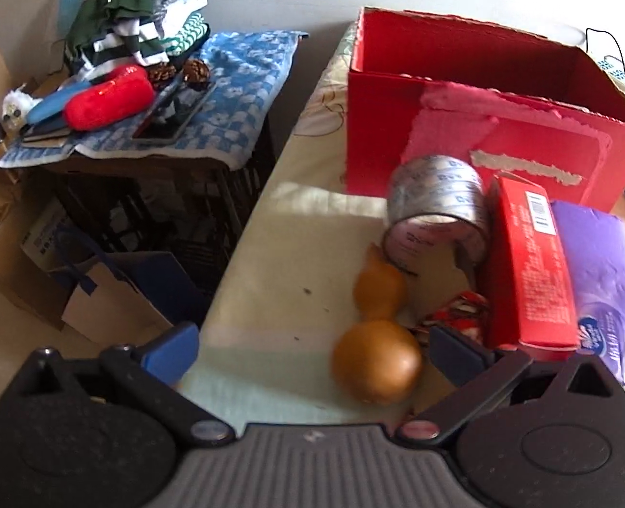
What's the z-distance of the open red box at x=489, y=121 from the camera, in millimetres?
Looks like 242 mm.
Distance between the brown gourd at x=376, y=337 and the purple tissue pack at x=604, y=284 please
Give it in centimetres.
About 16.9 cm, straight-line.
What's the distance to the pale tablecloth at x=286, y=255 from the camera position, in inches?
12.1 in, roughly.
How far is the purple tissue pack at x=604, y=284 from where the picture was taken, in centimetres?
It's roughly 18.8 cm from the lens.
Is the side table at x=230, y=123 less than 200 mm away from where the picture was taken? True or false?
False.
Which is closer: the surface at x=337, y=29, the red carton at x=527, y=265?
It's the red carton at x=527, y=265.
